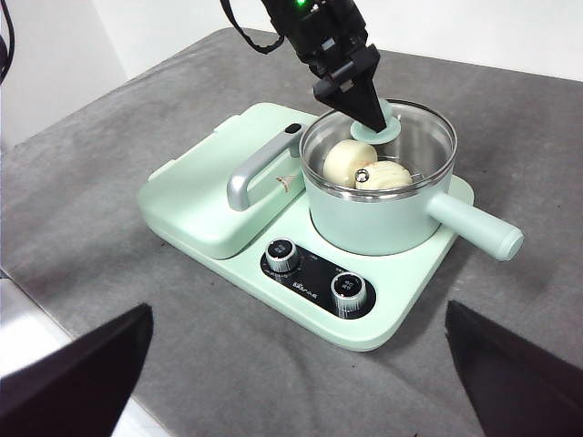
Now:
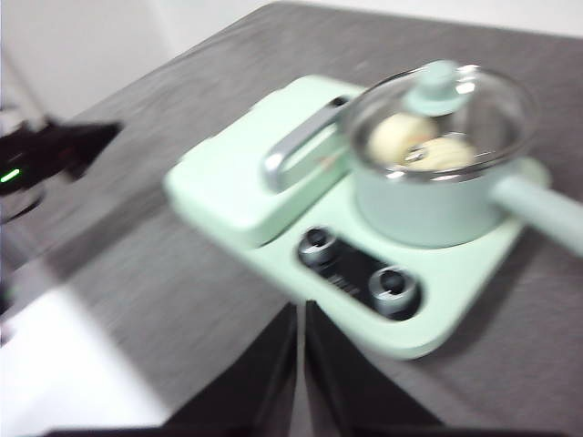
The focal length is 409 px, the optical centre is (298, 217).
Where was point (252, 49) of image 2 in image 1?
[210, 72]
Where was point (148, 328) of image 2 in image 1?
hidden
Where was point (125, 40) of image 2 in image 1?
[77, 57]
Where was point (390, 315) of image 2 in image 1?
[346, 314]
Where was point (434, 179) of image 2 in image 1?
[377, 198]
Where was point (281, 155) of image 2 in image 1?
[244, 175]
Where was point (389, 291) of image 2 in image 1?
[344, 294]
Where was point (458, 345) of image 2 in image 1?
[403, 338]
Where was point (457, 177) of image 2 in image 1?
[396, 195]
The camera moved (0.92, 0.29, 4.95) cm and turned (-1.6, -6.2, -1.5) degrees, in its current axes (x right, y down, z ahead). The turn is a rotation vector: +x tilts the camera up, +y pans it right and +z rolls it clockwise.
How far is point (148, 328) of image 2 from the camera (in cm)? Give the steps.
Same point in image 1: hidden, so can't triangulate
Depth by eye ≈ 44.2 cm
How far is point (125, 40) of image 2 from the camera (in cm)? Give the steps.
Same point in image 1: (77, 57)
Lens distortion: small
Corrected for the turn = (77, 57) rotated by (1.6, 6.2, 1.5) degrees = (133, 47)
Parallax in x = 133 − 125 = 8 px, too small to triangulate
Depth by eye ≈ 145.9 cm
